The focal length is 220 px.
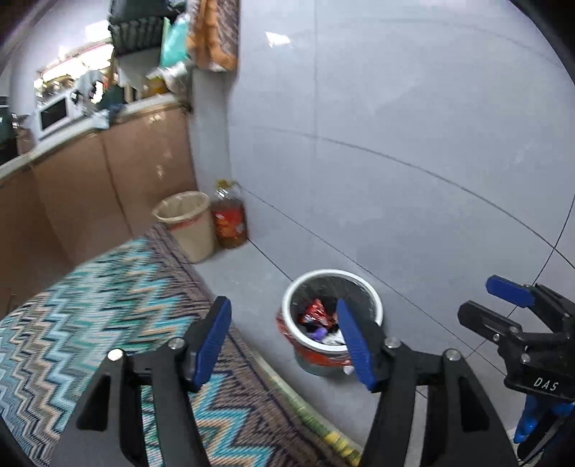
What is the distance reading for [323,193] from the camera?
22.99 inches

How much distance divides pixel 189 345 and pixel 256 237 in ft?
3.349

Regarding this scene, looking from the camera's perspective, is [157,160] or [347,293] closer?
[347,293]

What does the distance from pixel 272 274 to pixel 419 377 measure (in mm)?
924

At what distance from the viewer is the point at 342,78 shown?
374 mm

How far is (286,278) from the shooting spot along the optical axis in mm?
953

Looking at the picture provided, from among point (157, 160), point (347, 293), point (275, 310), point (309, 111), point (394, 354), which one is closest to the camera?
point (394, 354)

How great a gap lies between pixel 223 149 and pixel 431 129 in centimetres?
91.7

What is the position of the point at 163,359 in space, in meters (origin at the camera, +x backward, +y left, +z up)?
(-0.062, 0.043, -0.042)

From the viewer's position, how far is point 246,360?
0.210 meters

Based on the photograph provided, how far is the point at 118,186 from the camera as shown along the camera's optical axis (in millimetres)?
863

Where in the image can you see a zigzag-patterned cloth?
(90,323)

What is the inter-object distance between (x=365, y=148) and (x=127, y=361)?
0.493 meters

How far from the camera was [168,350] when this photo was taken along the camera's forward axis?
0.220 feet

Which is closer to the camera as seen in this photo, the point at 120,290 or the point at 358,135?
the point at 120,290

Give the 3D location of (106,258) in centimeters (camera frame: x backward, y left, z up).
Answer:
(-32.8, 34.8, -3.4)

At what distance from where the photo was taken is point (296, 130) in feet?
1.858

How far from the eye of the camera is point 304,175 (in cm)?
62.0
